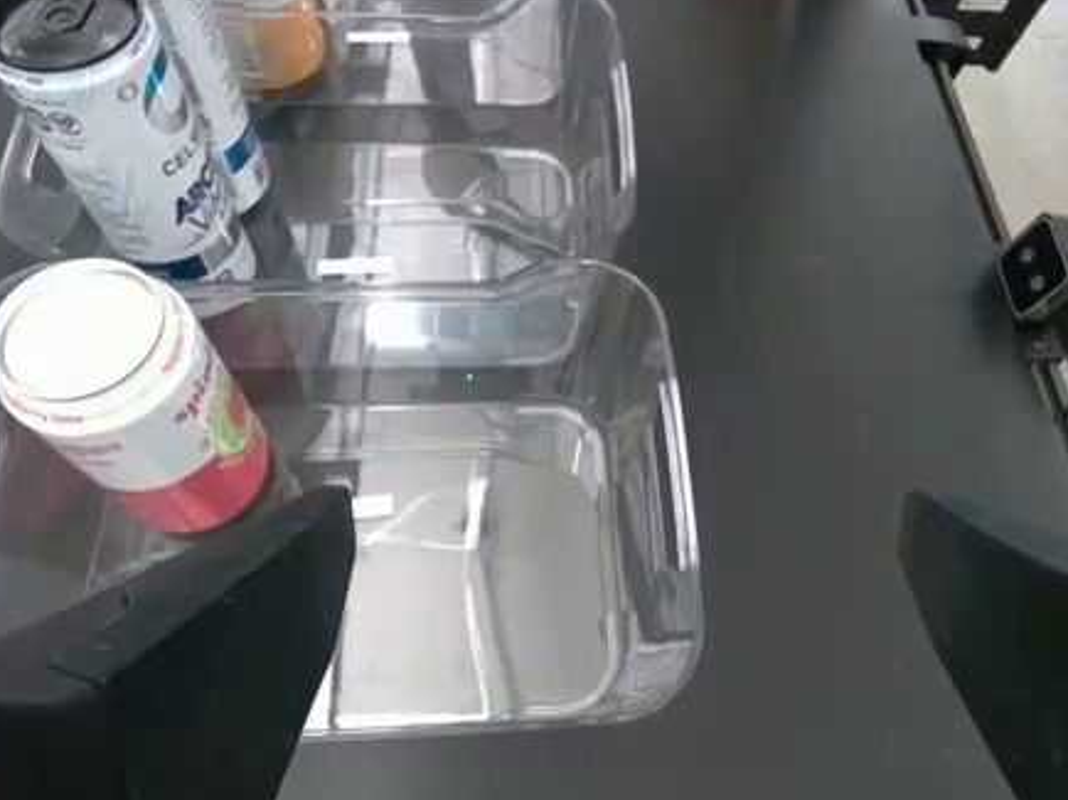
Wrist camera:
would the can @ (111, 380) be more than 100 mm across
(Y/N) N
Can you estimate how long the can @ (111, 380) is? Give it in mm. Best guess, 130 mm.
